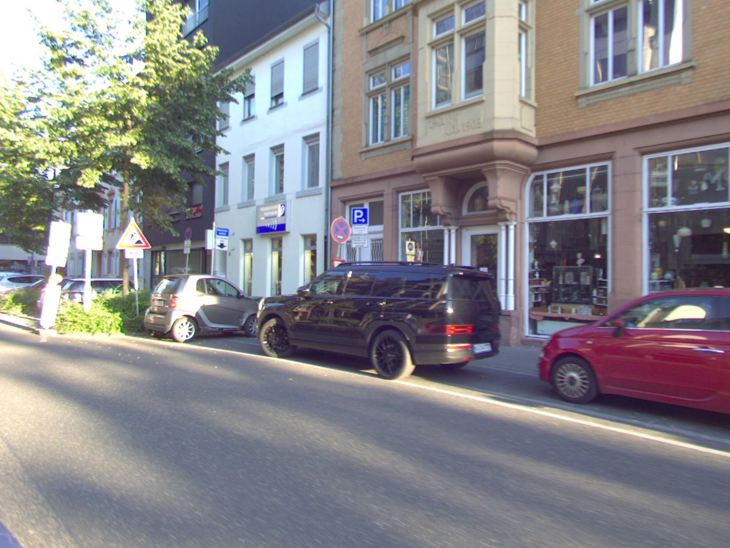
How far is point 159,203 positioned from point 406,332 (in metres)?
11.7

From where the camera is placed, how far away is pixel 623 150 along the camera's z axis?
32.0ft

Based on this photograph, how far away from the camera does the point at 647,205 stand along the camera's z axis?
31.5 ft

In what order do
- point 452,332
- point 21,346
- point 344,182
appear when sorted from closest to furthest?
point 452,332 → point 21,346 → point 344,182

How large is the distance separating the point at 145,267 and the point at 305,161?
1547 cm

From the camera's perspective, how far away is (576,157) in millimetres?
10493

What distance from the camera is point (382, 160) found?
14.8 meters

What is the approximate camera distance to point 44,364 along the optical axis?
8.40 meters

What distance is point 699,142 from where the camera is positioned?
29.3ft

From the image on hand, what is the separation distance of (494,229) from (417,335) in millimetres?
5676

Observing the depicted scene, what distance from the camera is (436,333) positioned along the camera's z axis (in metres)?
6.98

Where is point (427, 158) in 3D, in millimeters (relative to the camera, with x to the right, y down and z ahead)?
(1472, -2645, 11810)

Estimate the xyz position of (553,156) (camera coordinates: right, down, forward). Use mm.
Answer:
(4128, -2499, 10848)

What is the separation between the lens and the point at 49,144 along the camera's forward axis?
14.8 m

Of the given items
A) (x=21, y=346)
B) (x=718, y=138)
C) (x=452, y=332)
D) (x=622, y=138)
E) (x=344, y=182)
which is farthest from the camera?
(x=344, y=182)

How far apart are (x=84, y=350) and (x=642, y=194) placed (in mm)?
11355

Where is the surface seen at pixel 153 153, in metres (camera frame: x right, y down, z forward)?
(-6.36, -3.53, 15.19)

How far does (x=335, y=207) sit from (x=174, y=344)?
22.8 feet

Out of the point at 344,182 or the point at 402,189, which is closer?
the point at 402,189

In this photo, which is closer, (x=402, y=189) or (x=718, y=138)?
(x=718, y=138)

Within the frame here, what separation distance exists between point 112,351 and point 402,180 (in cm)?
835

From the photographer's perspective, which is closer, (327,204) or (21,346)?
(21,346)

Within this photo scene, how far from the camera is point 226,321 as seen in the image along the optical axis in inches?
485
